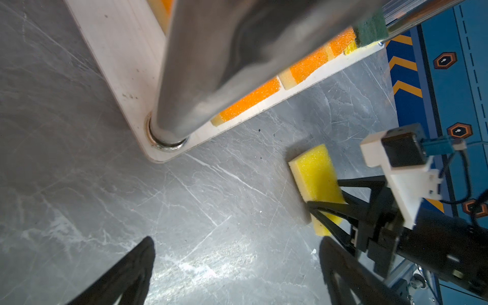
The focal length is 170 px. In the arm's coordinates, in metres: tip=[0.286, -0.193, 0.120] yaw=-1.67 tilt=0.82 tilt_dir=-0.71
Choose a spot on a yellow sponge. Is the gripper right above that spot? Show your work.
Yellow sponge: pixel (312, 167)
Spot straight below the gripper: (186, 214)
Offset right in the image ≈ 0.183 m
Offset up in the image ≈ 0.053 m
Image right, in the arm's axes = (cos(yaw), sin(yaw)) = (cos(-1.67), sin(-1.67)) = (-0.099, -0.995)
Image up, in the arm's axes = (-sin(yaw), cos(yaw)) = (0.995, -0.099)
Move = offset right × image right + offset up × image up = 0.183 × (-0.099, -0.995) + 0.053 × (0.995, -0.099) = (0.035, -0.187) m
New position = tip + move = (0.286, -0.193) + (0.035, -0.187) = (0.321, -0.380) m
Length of the move = √(0.035² + (-0.187)²) = 0.190 m
Lined up (within 0.02 m)? 0.190 ≥ 0.02, so no
